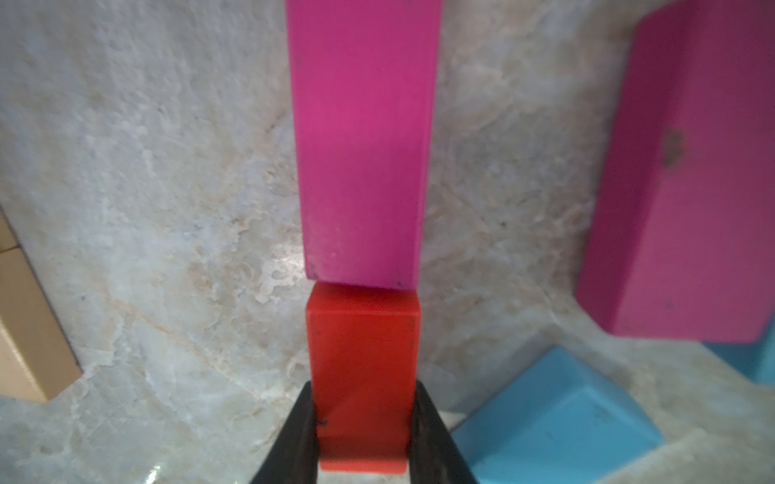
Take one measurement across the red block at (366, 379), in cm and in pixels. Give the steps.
Actual span ≈ 2.9 cm
Edges: (311, 375), (414, 384)
Span in the image = √((414 - 311)² + (384 - 375)²) = 103 px
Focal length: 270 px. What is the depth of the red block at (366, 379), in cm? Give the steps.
Distance = focal length · actual span / span in the image = 270 · 2.9 / 103 = 7.6 cm
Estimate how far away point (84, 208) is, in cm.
9.2
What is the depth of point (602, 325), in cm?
6.4
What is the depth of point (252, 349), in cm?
10.2
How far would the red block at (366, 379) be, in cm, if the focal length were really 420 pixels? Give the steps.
Distance = focal length · actual span / span in the image = 420 · 2.9 / 103 = 11.8 cm
